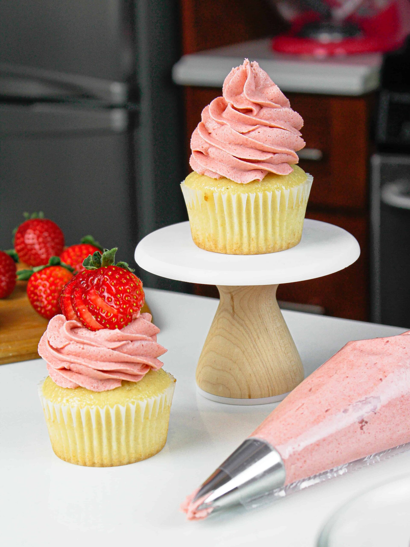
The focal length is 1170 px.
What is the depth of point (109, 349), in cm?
59.5
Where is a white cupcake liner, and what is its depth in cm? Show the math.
Position in the image: (109, 430)
Edge pixels: (50, 435), (168, 423)
Size in pixels = sqrt((168 - 50)^2 + (435 - 423)^2) = 119 px
Physical size: about 6.1 cm
Depth = focal length * physical size / size in pixels = 1170 * 6.1 / 119 = 60.0 cm
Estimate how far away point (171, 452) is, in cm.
61.8
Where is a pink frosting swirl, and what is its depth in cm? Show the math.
Position in the image: (99, 353)
Edge pixels: (40, 355), (165, 350)
Size in pixels = sqrt((165 - 40)^2 + (355 - 350)^2) = 125 px
Physical size: about 6.4 cm
Depth = focal length * physical size / size in pixels = 1170 * 6.4 / 125 = 59.9 cm
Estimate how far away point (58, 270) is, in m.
0.786
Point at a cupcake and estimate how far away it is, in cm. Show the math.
Position in the image: (104, 371)
Edge pixels: (97, 253), (109, 466)
Size in pixels = sqrt((109 - 97)^2 + (466 - 253)^2) = 213 px
Physical size: about 11.0 cm
Depth = focal length * physical size / size in pixels = 1170 * 11.0 / 213 = 60.4 cm
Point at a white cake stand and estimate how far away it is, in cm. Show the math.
Position in the image: (248, 306)
Edge pixels: (243, 402), (250, 255)
Size in pixels = sqrt((250 - 243)^2 + (402 - 255)^2) = 147 px
Physical size: about 8.6 cm
Depth = focal length * physical size / size in pixels = 1170 * 8.6 / 147 = 68.4 cm
